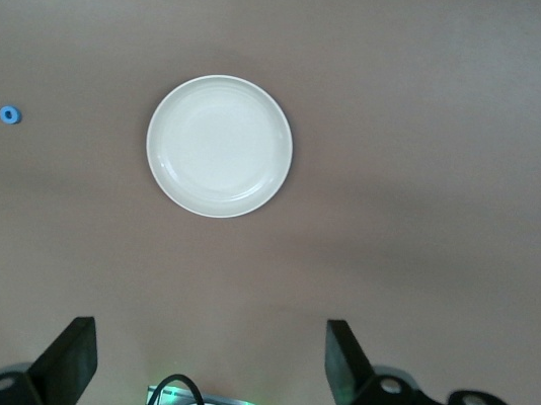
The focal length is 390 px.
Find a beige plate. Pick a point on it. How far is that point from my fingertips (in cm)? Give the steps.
Where the fingertips would meet: pixel (214, 328), depth ≈ 16.4 cm
Beige plate: pixel (218, 145), depth ≈ 55.5 cm
Forward = object depth - fingertip depth = 55.5 - 16.4 = 39.1 cm
Right of the fingertips ≈ -2.1 cm
Down from the fingertips ≈ -11.7 cm
Distance = sqrt(forward^2 + right^2 + down^2) = sqrt(39.1^2 + (-2.1)^2 + (-11.7)^2) = 40.9 cm
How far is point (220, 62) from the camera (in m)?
0.527
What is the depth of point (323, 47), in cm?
51.7
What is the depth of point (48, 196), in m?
0.593
